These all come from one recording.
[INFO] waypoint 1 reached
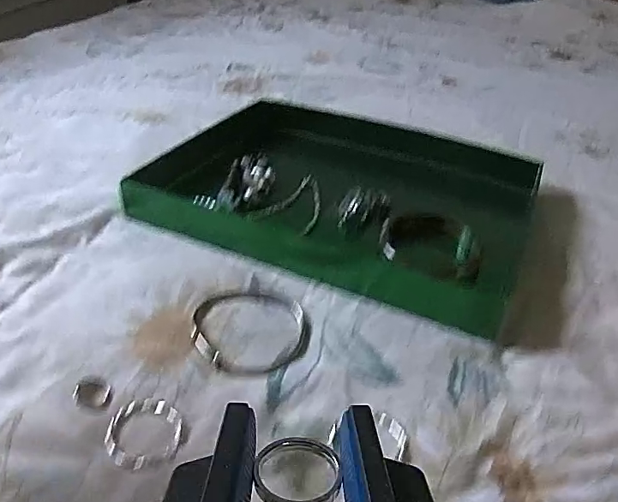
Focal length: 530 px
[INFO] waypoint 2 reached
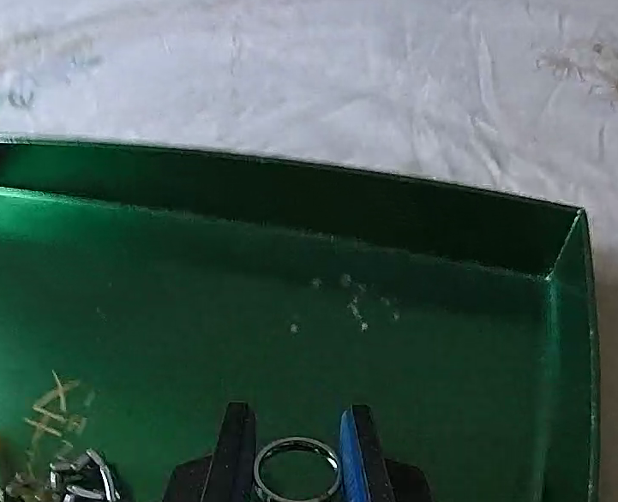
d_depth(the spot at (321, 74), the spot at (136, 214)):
0.06 meters
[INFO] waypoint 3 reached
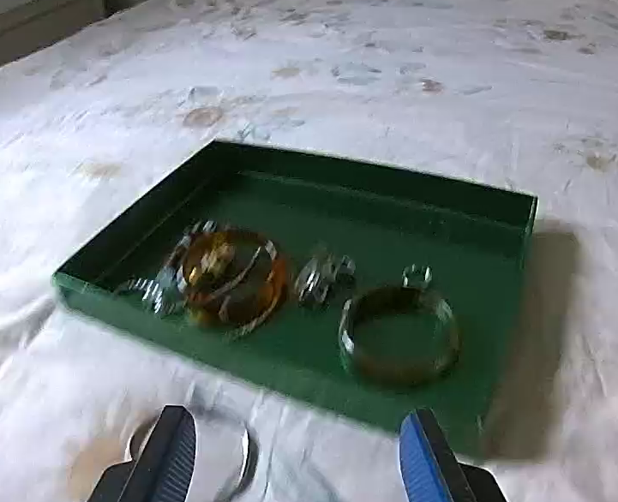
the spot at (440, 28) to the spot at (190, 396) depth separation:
0.64 meters
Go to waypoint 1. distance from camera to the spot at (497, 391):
0.27 meters
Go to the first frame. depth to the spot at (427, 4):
1.34 meters
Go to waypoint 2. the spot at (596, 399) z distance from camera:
0.11 meters
